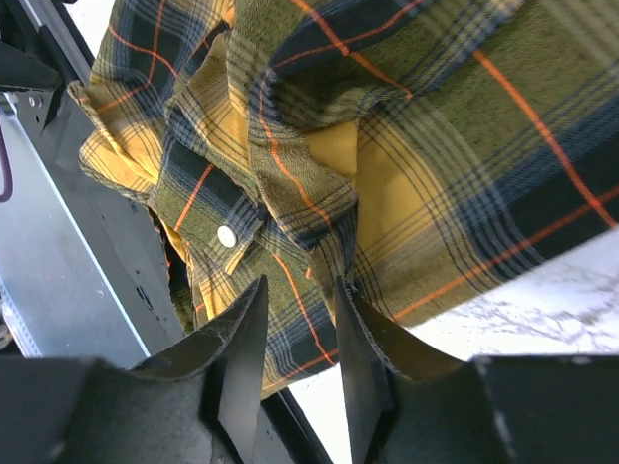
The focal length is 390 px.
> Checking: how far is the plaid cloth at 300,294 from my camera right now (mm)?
209 millimetres.
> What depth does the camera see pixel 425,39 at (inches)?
5.1 inches.
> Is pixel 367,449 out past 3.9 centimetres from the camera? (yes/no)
Yes.
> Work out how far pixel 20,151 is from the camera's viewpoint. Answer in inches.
16.3 inches.
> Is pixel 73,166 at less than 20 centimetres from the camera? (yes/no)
No.
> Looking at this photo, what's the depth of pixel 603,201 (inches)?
4.6 inches.
